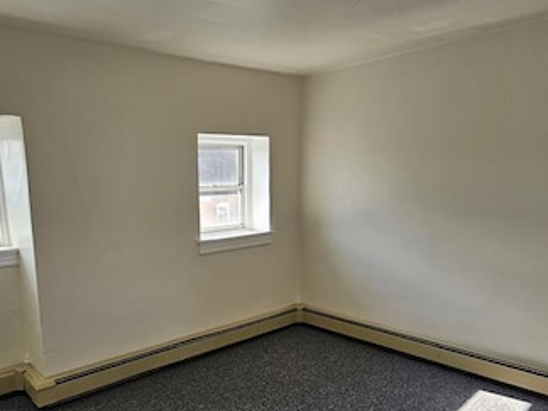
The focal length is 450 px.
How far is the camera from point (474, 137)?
3135 mm

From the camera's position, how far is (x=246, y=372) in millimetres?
3009

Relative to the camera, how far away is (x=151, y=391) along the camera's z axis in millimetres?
2653

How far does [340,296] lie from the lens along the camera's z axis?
3840 mm

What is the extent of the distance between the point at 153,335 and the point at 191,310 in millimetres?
368

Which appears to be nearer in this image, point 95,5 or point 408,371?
point 95,5

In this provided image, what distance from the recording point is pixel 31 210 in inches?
92.6

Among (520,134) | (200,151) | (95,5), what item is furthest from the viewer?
(200,151)

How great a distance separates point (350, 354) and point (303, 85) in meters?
2.18

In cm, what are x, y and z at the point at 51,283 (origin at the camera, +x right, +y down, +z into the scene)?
(-132, 46, 245)

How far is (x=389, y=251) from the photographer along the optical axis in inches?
140

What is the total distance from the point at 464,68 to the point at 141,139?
6.64ft

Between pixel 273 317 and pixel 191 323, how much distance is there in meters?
0.81

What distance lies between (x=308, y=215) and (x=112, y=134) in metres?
1.89

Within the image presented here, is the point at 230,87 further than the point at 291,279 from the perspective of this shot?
No

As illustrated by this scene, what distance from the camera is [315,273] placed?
400 centimetres

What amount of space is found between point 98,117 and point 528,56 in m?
2.42

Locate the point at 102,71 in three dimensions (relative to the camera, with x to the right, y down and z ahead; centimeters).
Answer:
(-103, -78, 265)

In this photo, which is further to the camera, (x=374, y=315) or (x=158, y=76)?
(x=374, y=315)

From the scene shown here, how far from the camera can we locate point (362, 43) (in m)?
3.06

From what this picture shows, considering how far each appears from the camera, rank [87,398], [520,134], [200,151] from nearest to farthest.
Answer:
[87,398], [520,134], [200,151]

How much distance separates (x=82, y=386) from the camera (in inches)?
99.2

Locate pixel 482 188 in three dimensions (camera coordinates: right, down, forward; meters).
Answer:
(1.24, -0.07, 3.12)
